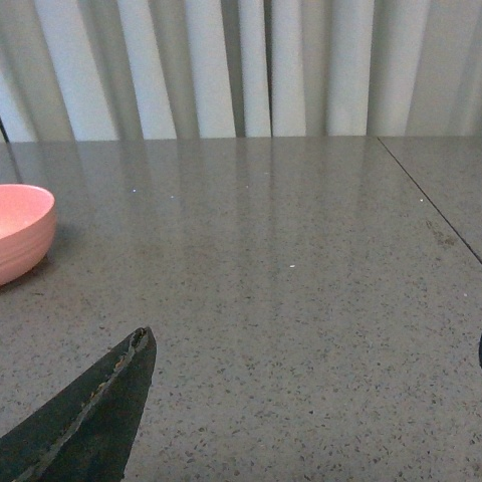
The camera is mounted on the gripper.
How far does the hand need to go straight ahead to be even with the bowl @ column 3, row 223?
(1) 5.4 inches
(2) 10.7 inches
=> 2
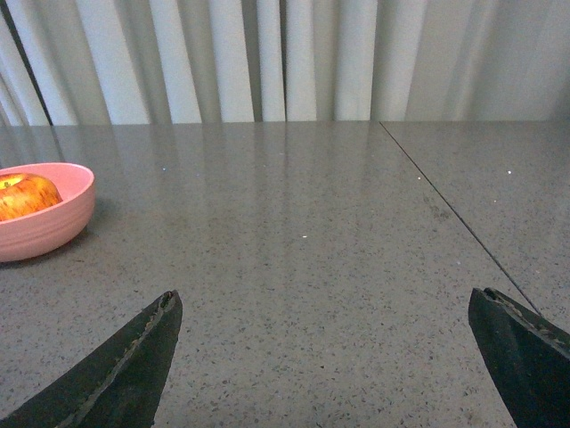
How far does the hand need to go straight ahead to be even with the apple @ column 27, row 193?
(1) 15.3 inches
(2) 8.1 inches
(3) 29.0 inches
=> 2
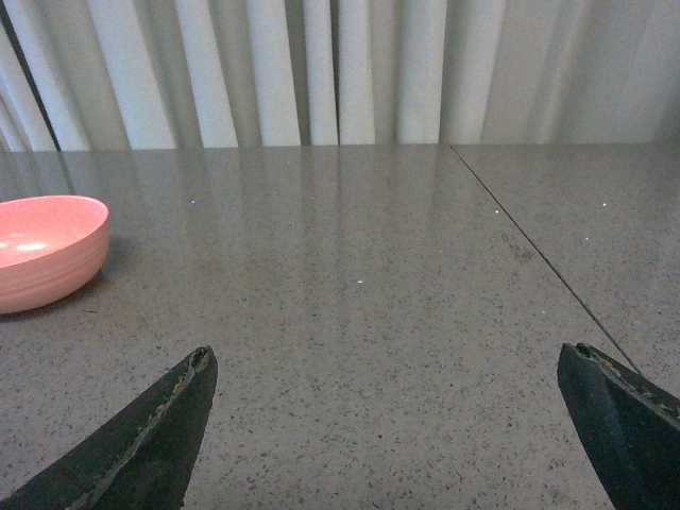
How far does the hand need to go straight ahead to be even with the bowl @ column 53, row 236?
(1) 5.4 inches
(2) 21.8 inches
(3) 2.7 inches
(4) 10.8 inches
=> 4
